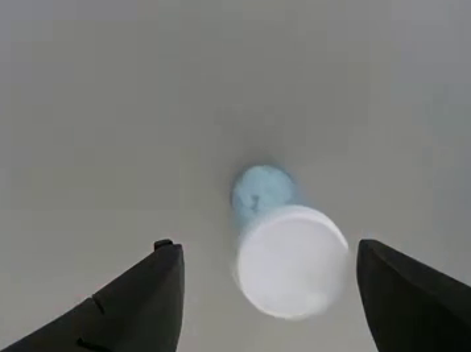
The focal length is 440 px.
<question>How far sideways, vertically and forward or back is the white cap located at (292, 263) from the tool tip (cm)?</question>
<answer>right 0.1 centimetres, then up 0.6 centimetres, then back 0.9 centimetres</answer>
